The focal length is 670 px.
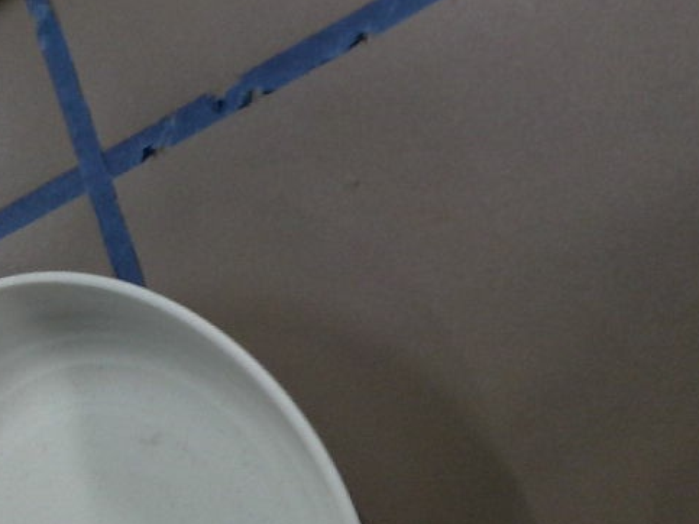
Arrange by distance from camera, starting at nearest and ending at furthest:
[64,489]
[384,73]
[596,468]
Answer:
[596,468]
[384,73]
[64,489]

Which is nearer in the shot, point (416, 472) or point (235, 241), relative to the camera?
point (416, 472)

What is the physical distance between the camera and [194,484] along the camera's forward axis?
0.662 feet

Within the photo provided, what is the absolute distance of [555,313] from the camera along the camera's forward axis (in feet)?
0.564

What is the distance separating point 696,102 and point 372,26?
0.291ft

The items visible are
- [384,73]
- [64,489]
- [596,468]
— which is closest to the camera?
[596,468]

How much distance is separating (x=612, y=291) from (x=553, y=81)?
57 mm

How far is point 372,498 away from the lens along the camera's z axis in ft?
0.608

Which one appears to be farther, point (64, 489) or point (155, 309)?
point (64, 489)

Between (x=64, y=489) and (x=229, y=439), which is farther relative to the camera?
(x=64, y=489)

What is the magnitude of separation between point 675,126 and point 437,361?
8.5 centimetres

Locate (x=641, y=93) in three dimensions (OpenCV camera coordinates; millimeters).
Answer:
(74, -43, 168)

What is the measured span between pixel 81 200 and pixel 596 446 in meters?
0.176

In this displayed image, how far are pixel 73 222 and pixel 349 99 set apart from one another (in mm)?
103

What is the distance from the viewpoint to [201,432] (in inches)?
7.95

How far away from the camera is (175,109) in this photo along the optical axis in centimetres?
21.4

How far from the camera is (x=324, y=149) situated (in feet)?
0.644

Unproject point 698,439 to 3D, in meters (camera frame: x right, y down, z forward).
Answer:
(0.085, 0.043, 0.159)

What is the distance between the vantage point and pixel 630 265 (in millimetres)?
166

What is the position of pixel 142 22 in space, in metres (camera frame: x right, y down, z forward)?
(-0.066, -0.077, 0.220)

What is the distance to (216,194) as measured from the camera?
8.19 inches

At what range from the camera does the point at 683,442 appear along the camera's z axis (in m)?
0.160

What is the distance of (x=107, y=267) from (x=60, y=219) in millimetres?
25
